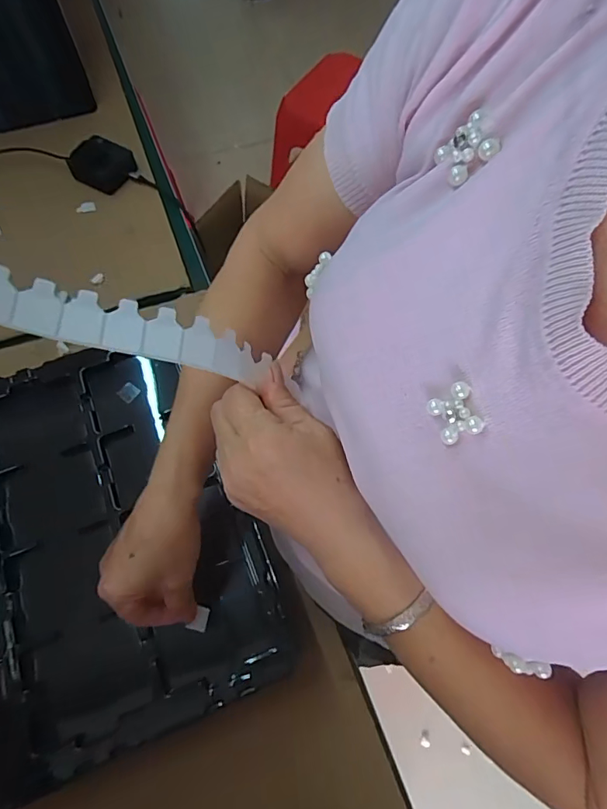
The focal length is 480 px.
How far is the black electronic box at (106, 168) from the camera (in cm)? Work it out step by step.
Edge pixels: (73, 150), (130, 178)
True span: about 10.4 cm
Apparent span = sqrt((130 - 73)^2 + (178 - 150)^2) = 64 px
Distance from the camera = focal length * true span / apparent span = 480 * 10.4 / 64 = 78.0 cm
